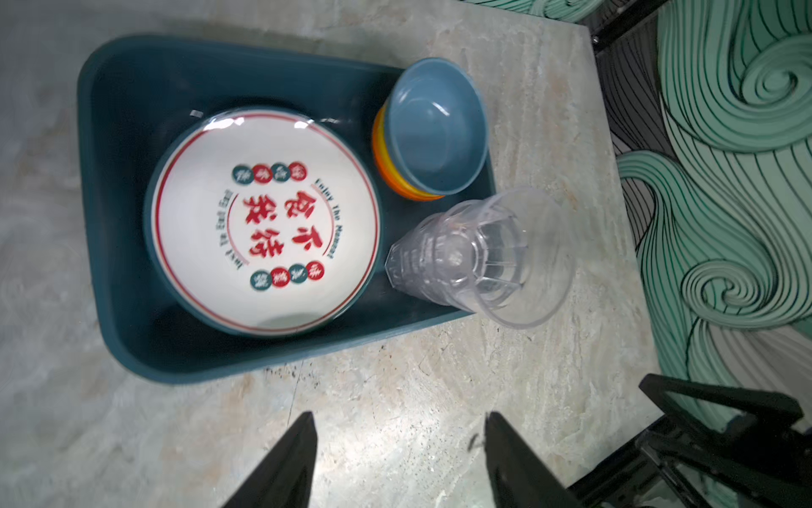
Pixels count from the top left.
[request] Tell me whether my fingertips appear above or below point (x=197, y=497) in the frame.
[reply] Above.
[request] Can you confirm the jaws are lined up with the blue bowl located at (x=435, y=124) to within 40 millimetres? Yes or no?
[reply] No.
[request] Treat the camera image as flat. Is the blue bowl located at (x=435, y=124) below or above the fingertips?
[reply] Above.
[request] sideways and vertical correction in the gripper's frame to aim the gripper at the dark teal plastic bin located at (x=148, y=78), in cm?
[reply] Left: 19.7 centimetres, then up: 10.8 centimetres.
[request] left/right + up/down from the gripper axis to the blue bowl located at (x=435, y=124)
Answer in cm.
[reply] Right: 4.3 centimetres, then up: 7.3 centimetres.
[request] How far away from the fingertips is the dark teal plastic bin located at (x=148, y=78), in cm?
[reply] 30.4 centimetres.
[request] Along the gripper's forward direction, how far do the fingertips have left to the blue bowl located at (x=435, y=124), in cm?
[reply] 28.2 centimetres.
